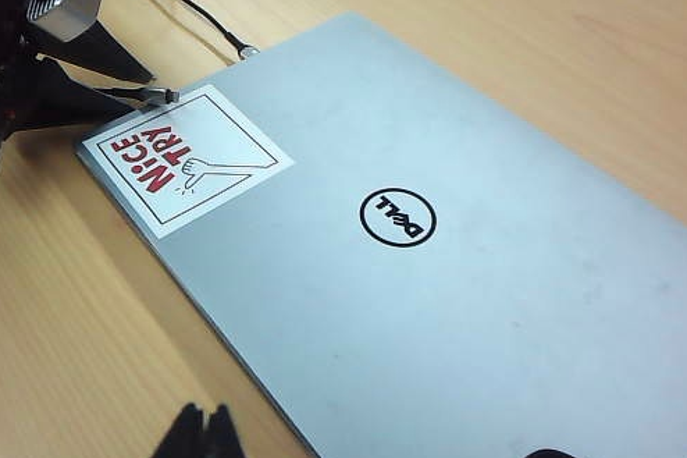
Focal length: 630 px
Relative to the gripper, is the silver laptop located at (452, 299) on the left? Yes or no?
no
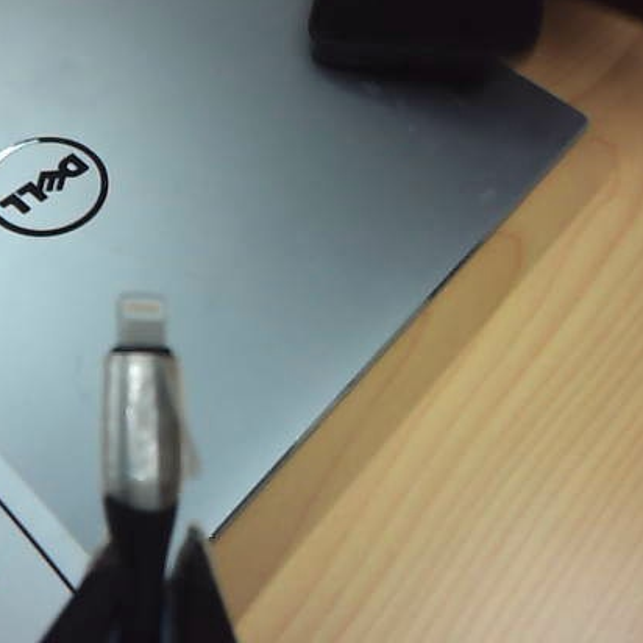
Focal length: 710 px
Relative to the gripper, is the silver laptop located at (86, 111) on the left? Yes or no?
yes
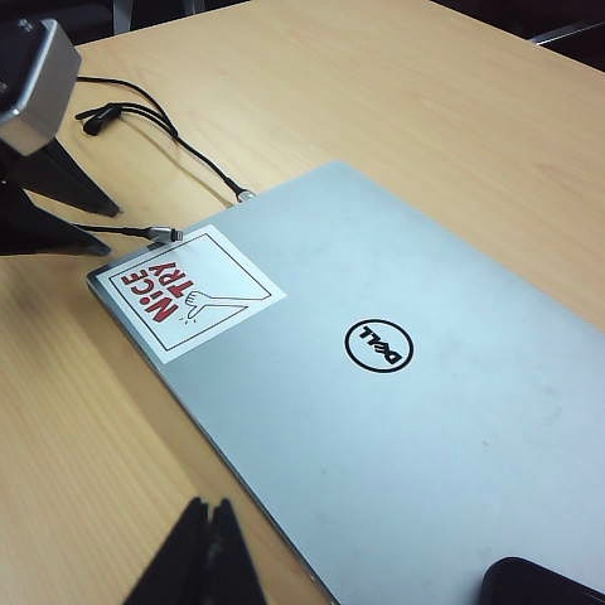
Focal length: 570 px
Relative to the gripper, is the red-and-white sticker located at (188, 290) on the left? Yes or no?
yes
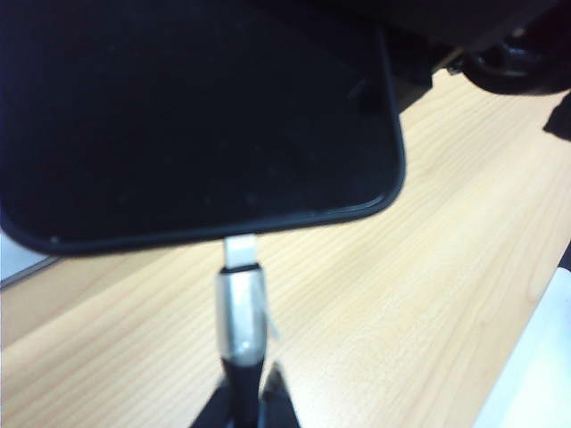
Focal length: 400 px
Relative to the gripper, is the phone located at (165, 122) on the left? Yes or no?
yes
